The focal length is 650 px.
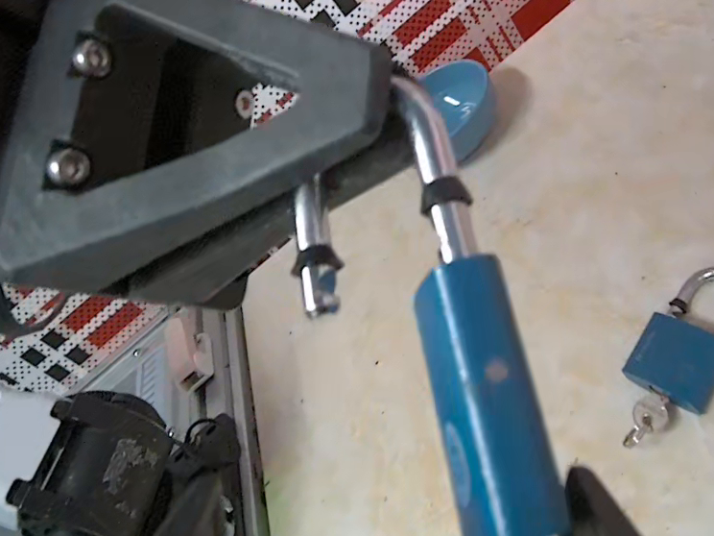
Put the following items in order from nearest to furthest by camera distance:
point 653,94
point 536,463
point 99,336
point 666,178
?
1. point 536,463
2. point 666,178
3. point 653,94
4. point 99,336

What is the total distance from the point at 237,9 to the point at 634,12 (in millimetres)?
545

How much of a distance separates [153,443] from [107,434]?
2.8 cm

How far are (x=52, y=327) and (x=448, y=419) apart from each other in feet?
2.508

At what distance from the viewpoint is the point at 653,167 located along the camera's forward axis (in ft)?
1.472

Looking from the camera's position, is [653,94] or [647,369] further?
[653,94]

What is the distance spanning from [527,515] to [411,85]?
60mm

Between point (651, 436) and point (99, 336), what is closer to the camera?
point (651, 436)

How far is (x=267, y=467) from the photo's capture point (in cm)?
53.1

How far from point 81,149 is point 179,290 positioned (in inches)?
1.43

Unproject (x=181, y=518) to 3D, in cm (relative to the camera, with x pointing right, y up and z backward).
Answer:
(-2.3, -3.0, -9.3)

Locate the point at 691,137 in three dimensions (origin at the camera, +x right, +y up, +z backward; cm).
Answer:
(23.9, 8.8, -44.1)

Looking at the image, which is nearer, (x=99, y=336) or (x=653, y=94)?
(x=653, y=94)

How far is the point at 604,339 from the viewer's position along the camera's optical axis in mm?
406

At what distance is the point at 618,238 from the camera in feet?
1.434

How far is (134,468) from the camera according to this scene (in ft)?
1.404

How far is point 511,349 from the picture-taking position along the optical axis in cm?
8.1

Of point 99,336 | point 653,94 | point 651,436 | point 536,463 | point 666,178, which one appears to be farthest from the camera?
point 99,336

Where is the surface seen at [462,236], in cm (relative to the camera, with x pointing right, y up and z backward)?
(1.4, 0.4, -8.7)

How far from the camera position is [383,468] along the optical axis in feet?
1.515

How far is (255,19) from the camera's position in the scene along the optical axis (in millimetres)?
113

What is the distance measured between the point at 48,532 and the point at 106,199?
0.358 metres

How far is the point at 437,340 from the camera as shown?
84 mm
